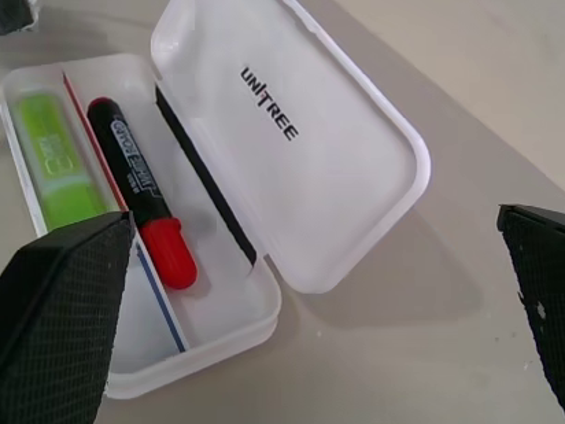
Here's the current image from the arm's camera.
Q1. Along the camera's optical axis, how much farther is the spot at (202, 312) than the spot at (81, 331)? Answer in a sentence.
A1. The camera's distance to the spot at (202, 312) is greater than its distance to the spot at (81, 331) by 6.9 inches.

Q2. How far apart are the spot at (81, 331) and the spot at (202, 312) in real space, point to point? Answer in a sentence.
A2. Taking depth into account, the spot at (81, 331) and the spot at (202, 312) are 7.0 inches apart.

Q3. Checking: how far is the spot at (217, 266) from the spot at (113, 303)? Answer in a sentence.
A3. distance from the spot at (217, 266) to the spot at (113, 303) is roughly 7.0 inches

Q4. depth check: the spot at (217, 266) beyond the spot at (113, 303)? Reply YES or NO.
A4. YES

